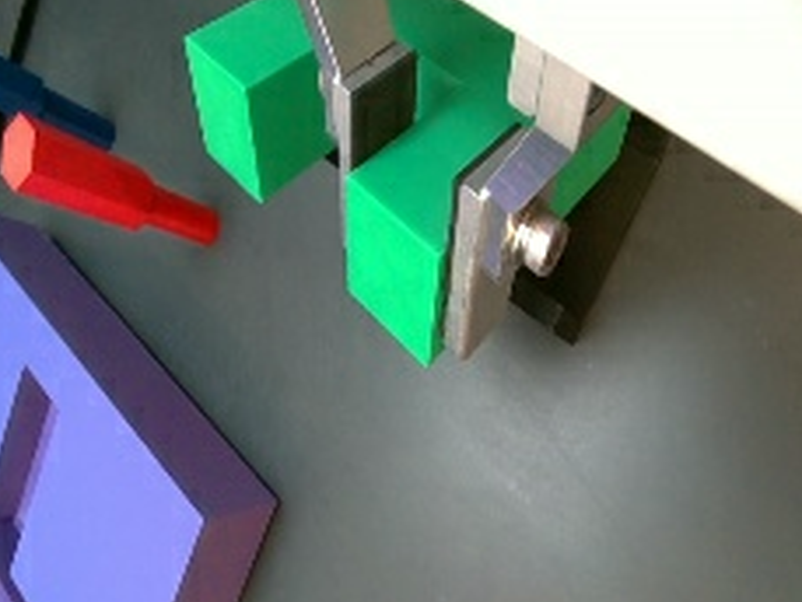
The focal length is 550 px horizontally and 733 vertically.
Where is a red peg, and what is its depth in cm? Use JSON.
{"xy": [47, 166], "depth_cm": 21.0}
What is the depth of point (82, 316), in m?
0.296
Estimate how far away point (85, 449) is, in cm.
25.8
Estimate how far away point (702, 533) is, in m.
0.193
